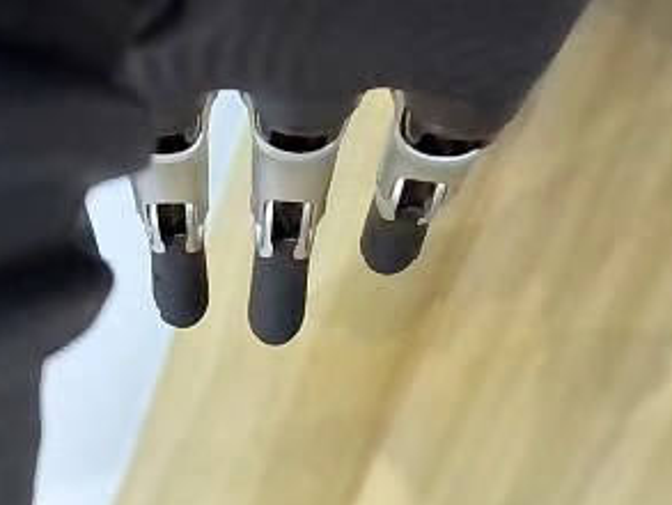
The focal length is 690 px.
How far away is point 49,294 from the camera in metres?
0.05

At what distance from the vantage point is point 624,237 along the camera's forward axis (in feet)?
0.46

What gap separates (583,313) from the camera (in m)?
0.14

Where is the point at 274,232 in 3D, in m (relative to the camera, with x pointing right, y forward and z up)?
(-0.013, 0.145, 0.004)

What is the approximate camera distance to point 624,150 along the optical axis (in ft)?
0.48

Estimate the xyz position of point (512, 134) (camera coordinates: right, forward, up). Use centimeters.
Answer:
(4.3, 18.9, 2.8)

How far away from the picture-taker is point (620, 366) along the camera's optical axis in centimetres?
12.9

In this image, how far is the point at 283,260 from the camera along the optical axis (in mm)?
149

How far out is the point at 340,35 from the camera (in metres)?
0.07

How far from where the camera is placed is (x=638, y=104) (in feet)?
0.48

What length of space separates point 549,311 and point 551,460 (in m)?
0.03
